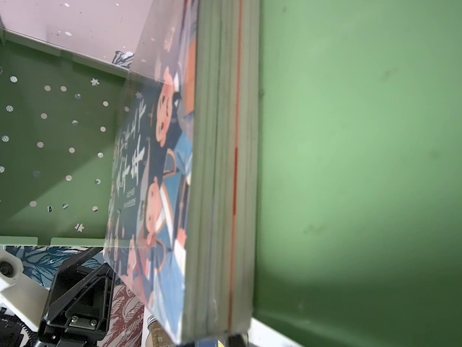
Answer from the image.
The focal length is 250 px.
Question: Would a leftward move of the gripper carry it away from the cover at (x=145, y=239)?
Answer: No.

Question: Looking at the photo, should the gripper move up or down to decrease its distance from the cover at (x=145, y=239)?
Answer: Up.

Question: is the book at (x=180, y=237) close enough for the fingertips if they can only reach 2 centimetres?
Answer: No.

